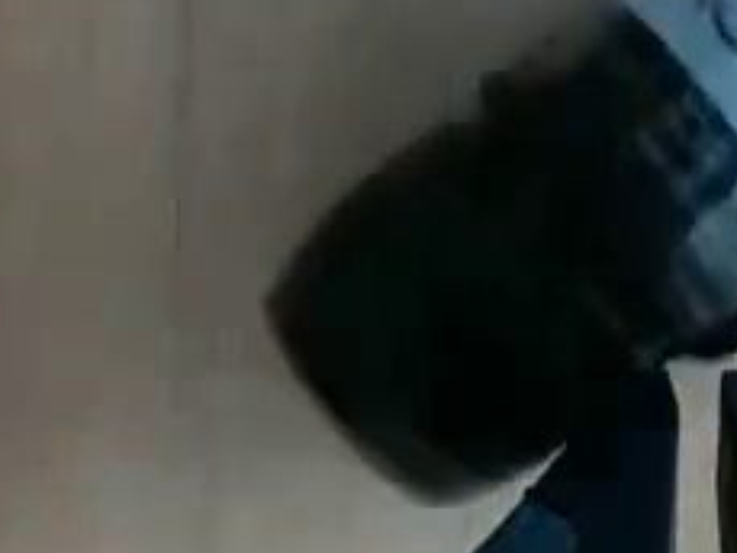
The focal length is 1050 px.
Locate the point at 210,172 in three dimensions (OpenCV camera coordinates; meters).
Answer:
(-0.016, -0.011, 0.116)

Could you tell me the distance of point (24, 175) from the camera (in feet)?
0.376

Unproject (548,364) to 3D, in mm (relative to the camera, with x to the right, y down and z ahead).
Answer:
(17, 8, 99)

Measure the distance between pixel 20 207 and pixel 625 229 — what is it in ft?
0.201

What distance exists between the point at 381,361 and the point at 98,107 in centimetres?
3.8

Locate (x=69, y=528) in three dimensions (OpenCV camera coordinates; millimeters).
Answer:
(-32, 28, 128)

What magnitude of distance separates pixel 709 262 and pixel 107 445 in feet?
0.229

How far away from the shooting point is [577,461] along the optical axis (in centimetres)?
8.1

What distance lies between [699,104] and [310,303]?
0.044 metres

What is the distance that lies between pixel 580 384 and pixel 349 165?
3.6cm

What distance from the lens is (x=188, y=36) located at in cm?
11.2

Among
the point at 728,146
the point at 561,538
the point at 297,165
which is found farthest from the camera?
the point at 297,165

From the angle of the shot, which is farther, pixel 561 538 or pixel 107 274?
pixel 107 274

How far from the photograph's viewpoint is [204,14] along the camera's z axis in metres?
0.111

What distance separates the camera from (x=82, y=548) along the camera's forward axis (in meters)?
0.129

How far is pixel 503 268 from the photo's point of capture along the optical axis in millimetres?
99

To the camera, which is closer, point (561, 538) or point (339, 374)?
point (561, 538)

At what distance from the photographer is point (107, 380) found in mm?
123

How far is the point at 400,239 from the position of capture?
0.104m

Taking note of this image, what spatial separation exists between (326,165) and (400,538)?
0.153 ft

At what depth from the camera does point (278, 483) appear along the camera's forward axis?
12.8 centimetres

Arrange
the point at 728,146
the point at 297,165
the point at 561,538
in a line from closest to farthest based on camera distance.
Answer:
the point at 561,538
the point at 728,146
the point at 297,165

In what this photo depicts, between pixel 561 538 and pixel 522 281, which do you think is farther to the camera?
pixel 522 281
